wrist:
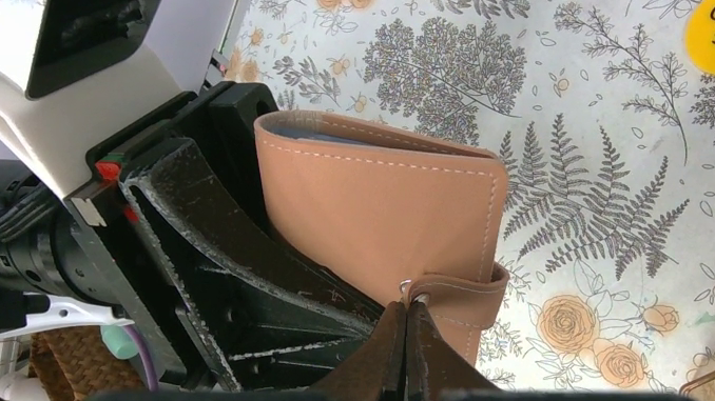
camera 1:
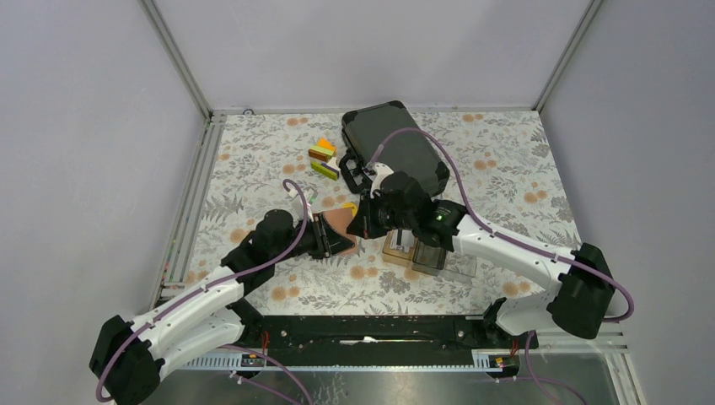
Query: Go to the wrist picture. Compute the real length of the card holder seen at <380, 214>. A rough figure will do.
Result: about 90mm
